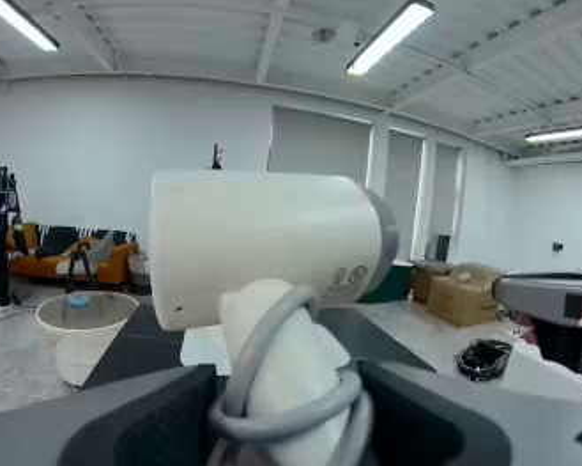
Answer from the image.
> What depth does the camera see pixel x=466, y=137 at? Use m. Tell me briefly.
Close to 4.04 m.
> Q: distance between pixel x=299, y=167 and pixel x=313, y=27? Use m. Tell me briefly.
About 1.72 m apart.
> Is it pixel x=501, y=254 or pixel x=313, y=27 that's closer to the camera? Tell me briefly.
The closer one is pixel x=313, y=27.
